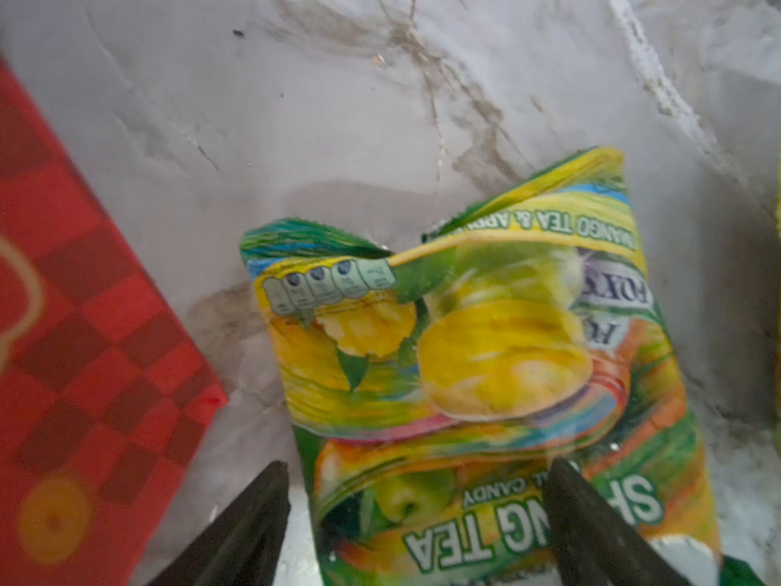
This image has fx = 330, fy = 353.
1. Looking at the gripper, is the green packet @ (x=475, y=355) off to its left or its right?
Confirmed: right.
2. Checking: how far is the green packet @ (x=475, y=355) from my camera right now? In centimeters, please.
I'd say 9.3 centimeters.
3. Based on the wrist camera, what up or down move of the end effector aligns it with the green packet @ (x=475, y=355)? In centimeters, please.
3.1 centimeters up in the wrist view.
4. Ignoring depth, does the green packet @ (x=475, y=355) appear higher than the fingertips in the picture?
Yes.
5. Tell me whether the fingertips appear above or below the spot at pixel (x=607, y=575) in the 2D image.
In the 2D image, the fingertips are above the spot at pixel (x=607, y=575).
